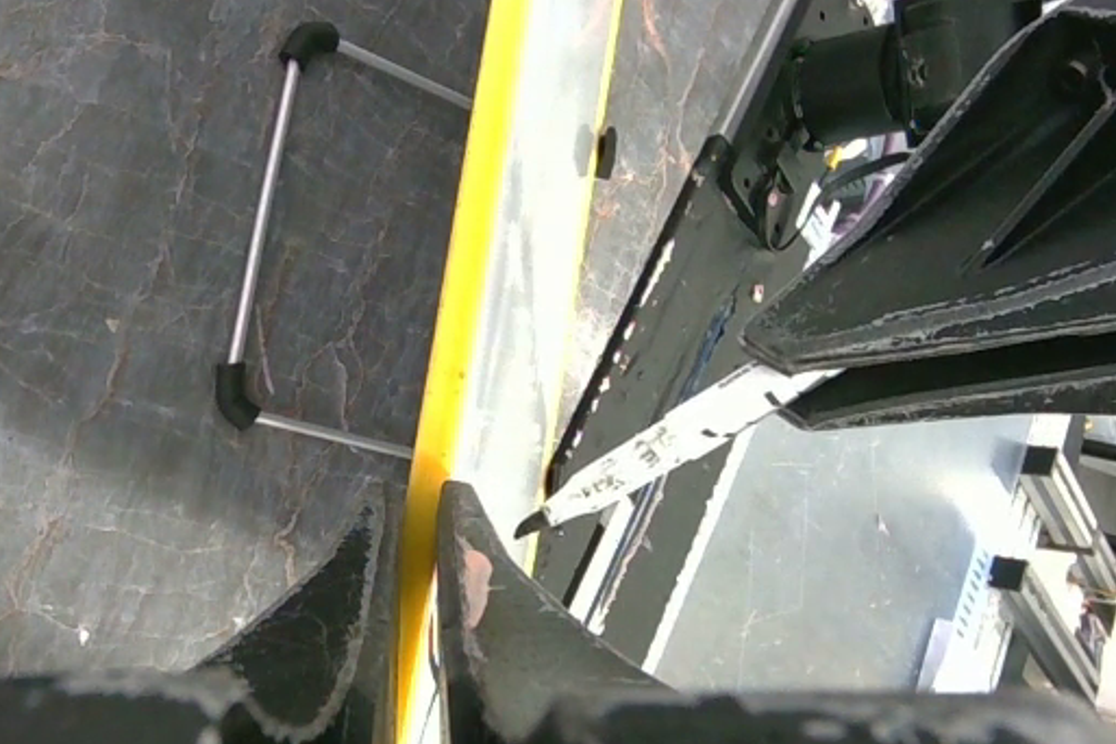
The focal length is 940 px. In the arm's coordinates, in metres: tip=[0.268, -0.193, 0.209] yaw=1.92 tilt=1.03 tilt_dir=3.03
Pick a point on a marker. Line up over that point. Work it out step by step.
Marker: at (758, 390)
Going straight down, the gripper lands at: (55, 436)
Offset right in the picture ≈ 0.062 m
Offset up in the picture ≈ 0.017 m
Picture right, in the arm's axes = (cos(yaw), sin(yaw)) = (cos(1.92), sin(1.92)) = (-0.342, 0.940)
Picture up, in the arm's axes = (-sin(yaw), cos(yaw)) = (-0.940, -0.342)
Move = offset right × picture right + offset up × picture up = 0.062 × (-0.342, 0.940) + 0.017 × (-0.940, -0.342) = (-0.037, 0.052) m
Goal = tip + move = (0.268, -0.193) + (-0.037, 0.052) = (0.231, -0.141) m
Length of the move = √((-0.037)² + 0.052²) = 0.064 m
Lined up before moving (within 0.02 m)? 0.064 ≥ 0.02, so no
